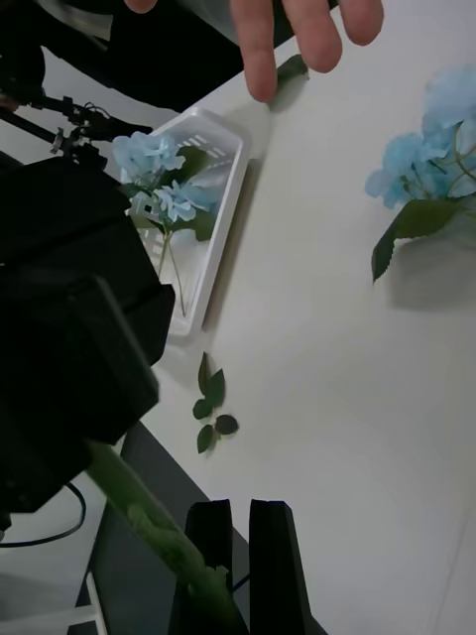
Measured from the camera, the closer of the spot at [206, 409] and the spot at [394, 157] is the spot at [394, 157].
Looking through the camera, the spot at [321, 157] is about 503 mm away.
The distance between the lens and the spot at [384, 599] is 321 mm.
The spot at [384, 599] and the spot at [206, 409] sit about 334 mm from each other.
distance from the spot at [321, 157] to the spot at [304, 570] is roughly 479 mm
